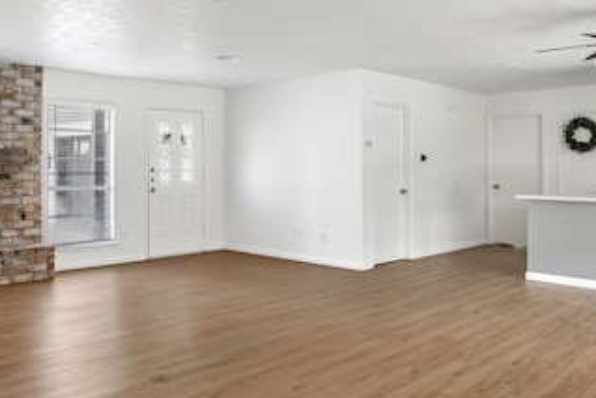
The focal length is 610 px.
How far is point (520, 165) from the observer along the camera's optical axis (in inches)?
388

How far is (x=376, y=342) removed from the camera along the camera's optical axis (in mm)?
4590

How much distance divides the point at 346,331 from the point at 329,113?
3718 mm

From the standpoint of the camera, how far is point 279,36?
5.59 meters

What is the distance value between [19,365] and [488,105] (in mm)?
8252

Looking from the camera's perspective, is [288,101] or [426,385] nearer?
[426,385]

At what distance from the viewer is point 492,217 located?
10134 millimetres

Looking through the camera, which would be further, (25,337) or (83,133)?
(83,133)

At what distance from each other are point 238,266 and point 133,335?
10.6 feet

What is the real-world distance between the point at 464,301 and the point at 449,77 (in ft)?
11.5

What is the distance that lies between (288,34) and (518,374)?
340 cm

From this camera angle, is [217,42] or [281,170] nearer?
[217,42]

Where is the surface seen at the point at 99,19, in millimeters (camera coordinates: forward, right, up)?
(4884, -1647, 1492)

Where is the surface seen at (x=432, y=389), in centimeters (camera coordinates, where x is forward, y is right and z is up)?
(367, 78, -110)

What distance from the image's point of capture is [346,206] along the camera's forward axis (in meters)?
7.80

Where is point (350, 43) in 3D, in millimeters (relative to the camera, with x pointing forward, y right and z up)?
(5971, 523, 1563)

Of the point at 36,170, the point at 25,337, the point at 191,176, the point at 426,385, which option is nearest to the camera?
the point at 426,385

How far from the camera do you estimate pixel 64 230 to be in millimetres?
7779

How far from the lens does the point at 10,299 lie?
6011mm

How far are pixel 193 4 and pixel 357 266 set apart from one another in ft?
14.0

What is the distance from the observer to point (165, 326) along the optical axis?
5033 mm

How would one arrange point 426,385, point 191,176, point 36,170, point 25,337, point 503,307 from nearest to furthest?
point 426,385, point 25,337, point 503,307, point 36,170, point 191,176

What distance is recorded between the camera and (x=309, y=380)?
3.81 meters
